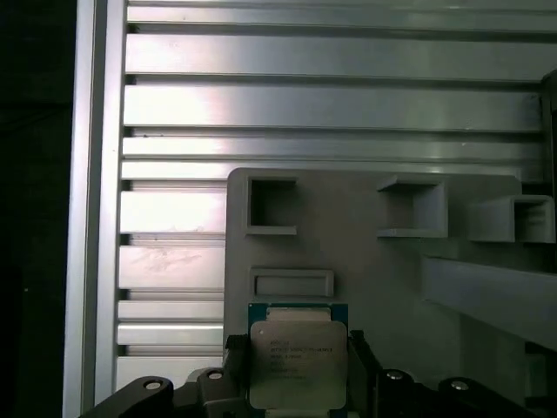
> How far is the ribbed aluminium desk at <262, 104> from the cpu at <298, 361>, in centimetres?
18.4 centimetres
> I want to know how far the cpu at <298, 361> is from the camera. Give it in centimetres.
15.0 centimetres
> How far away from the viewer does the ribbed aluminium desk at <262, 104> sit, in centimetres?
26.0 centimetres
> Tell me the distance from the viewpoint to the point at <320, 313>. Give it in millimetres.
159 millimetres
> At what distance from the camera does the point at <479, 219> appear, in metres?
0.241 metres
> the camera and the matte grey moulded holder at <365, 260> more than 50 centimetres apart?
No
